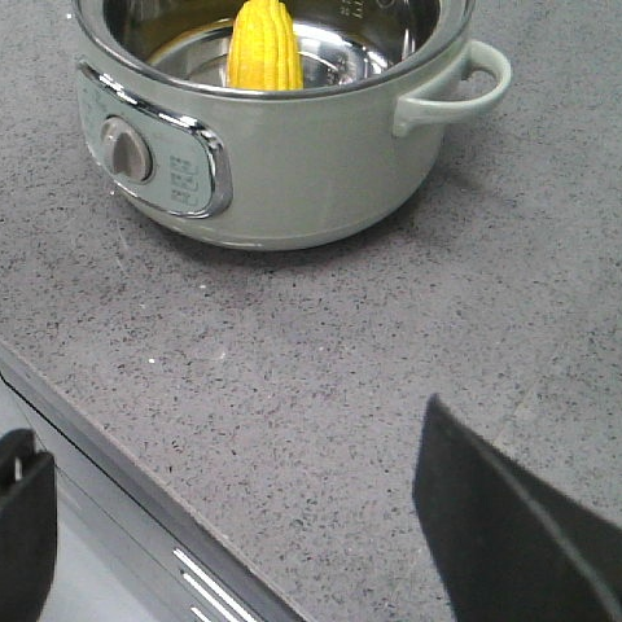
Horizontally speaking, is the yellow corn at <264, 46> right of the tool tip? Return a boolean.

true

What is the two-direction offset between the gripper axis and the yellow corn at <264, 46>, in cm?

You'd move 2.4 centimetres right and 7.7 centimetres up.

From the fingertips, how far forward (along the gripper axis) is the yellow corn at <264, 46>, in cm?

Approximately 34.1 centimetres.

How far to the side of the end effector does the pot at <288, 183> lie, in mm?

About 34 millimetres right.

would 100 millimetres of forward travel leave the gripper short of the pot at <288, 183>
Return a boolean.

true

